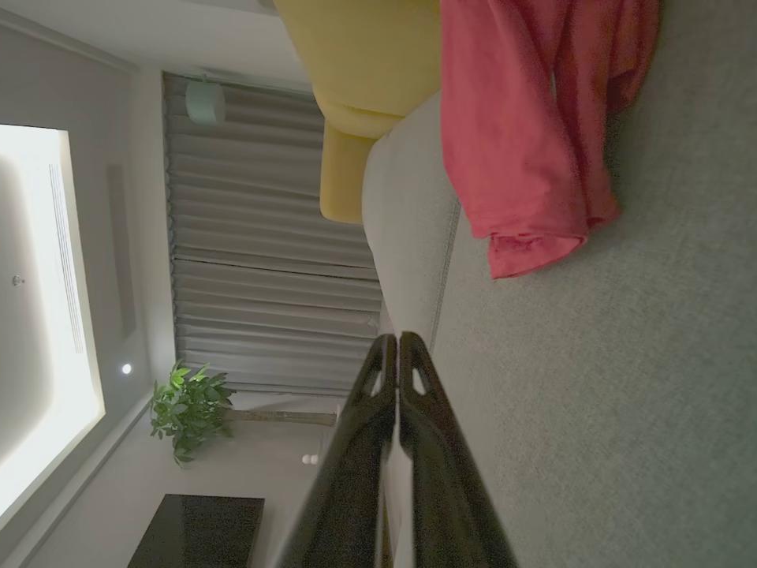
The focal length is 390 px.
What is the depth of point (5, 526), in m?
2.117
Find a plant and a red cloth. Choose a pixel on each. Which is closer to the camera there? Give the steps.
Plant: pixel (191, 401), depth ≈ 318.5 cm
Red cloth: pixel (520, 132), depth ≈ 16.6 cm
Depths: 16.6 < 318.5
Closer: red cloth
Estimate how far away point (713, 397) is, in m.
0.118
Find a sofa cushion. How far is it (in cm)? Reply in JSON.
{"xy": [415, 214], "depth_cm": 69.1}
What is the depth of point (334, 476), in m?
0.066
